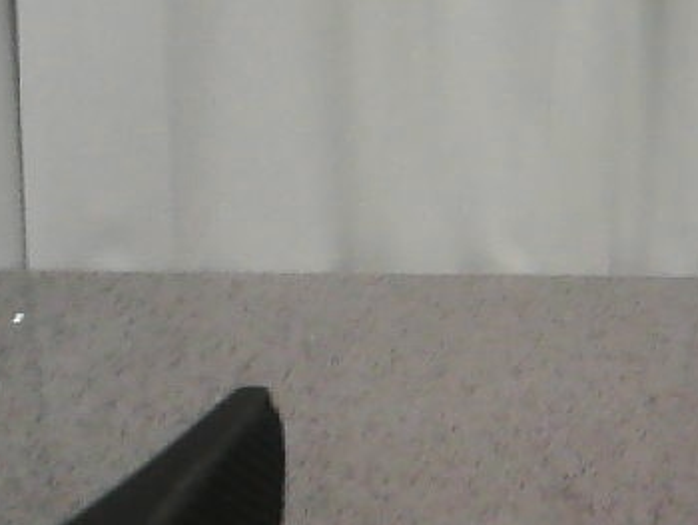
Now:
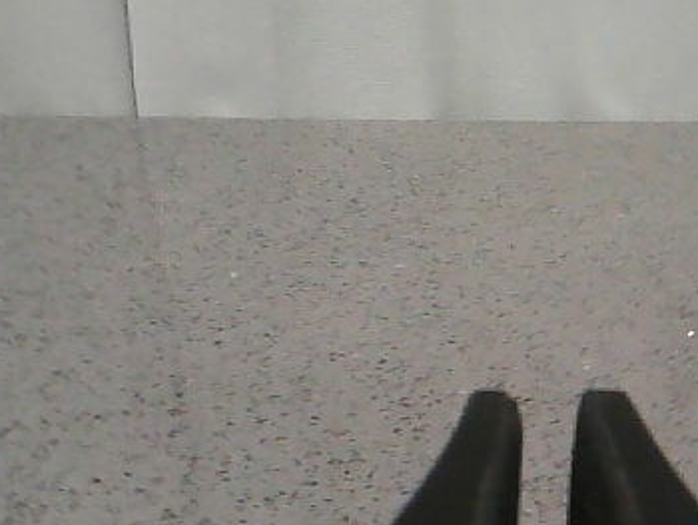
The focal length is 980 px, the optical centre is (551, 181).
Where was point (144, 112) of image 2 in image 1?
[34, 265]
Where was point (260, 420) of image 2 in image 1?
out of view
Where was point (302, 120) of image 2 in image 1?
[199, 272]
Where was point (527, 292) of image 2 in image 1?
[414, 472]
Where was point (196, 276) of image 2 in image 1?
[77, 457]
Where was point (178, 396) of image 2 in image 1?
out of view
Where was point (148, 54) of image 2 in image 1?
[44, 207]
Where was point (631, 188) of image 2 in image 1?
[523, 351]
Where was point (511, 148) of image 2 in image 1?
[409, 305]
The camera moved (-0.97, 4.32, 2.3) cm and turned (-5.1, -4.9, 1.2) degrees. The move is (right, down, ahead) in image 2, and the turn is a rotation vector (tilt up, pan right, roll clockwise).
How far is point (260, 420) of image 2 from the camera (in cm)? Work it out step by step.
In image 1: out of view, so can't triangulate
Depth ≈ 35.0 cm
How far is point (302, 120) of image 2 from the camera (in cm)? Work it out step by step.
In image 1: (199, 272)
Lens distortion: small
With the camera's turn undone = (199, 272) rotated by (5.1, 4.9, -1.2) degrees = (293, 189)
Parallax in y = 189 - 120 = 69 px
Pixels from centre = 189 - 181 = 8 px
Depth = (focal length * move down - pixels from centre * move ahead) / parallax = (980 * 4.32 - 8 * 2.3) / 69 = (4233.6 - 18.4) / 69 = 4215.2 / 69 = 61.1 cm
